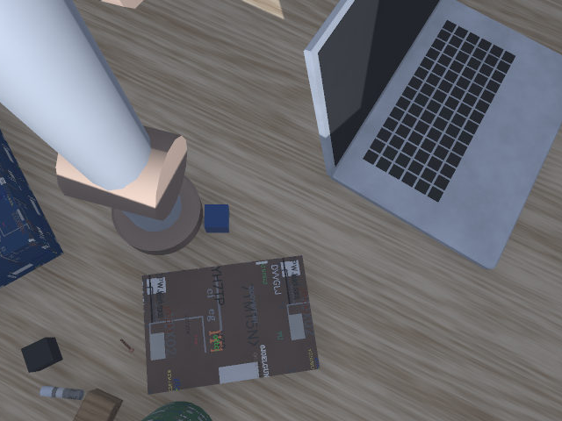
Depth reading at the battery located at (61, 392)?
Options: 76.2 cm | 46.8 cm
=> 46.8 cm
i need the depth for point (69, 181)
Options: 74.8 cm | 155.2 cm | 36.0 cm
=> 36.0 cm
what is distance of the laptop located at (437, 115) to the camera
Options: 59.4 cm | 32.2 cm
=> 59.4 cm
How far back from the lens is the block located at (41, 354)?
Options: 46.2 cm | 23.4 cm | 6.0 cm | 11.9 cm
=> 46.2 cm
